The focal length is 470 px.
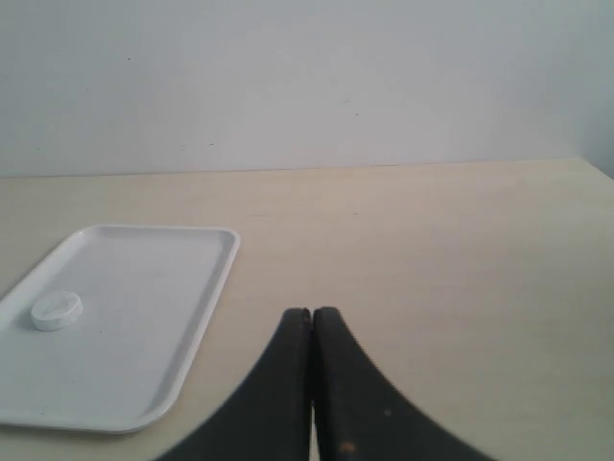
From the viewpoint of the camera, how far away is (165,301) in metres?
0.44

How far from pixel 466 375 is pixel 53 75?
60.9 cm

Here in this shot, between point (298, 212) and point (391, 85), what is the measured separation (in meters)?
0.22

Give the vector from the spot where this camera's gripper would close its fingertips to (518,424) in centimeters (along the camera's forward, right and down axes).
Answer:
(20.0, 14.1, 10.8)

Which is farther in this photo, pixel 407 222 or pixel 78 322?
pixel 407 222

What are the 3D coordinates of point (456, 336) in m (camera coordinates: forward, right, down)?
(0.392, 0.124, 0.102)

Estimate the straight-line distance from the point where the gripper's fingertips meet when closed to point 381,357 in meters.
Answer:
0.27

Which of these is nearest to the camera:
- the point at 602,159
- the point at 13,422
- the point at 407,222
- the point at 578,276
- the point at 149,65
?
the point at 13,422

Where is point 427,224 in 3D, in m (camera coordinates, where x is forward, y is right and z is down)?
(0.553, 0.142, 0.014)

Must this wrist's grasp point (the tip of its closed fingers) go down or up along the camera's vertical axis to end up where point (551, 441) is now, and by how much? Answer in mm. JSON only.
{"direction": "down", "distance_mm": 114}

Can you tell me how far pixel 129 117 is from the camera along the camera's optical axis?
660mm

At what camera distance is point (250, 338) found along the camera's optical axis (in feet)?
1.30

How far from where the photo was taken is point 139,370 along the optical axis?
37.0 centimetres

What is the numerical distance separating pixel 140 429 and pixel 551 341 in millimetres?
318

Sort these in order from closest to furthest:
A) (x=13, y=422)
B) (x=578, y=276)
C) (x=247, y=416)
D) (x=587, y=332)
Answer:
(x=247, y=416)
(x=13, y=422)
(x=587, y=332)
(x=578, y=276)

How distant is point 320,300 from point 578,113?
48.2 cm

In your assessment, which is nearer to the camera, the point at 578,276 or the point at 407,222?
the point at 578,276

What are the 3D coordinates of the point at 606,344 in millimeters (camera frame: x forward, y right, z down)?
(379, 239, 105)

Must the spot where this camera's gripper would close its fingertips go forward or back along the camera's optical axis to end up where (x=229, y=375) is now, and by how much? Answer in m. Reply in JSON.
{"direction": "forward", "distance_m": 0.242}

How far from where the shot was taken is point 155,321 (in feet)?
1.37

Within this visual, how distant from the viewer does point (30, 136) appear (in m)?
0.67

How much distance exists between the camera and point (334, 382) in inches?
3.25

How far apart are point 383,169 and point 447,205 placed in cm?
13.2

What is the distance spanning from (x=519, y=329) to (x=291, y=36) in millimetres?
431

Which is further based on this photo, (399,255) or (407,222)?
(407,222)

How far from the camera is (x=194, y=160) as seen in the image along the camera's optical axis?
695mm

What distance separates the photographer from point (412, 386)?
0.35 metres
